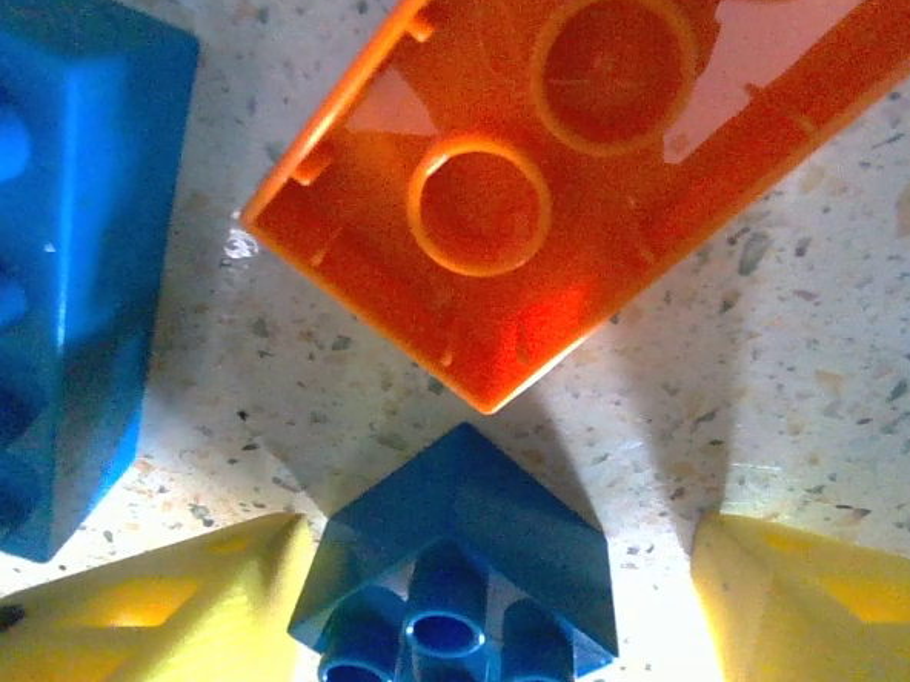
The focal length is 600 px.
the small blue brick at (97, 76) horizontal side vs hand	left
the small blue brick at (97, 76) camera range	0.047 meters
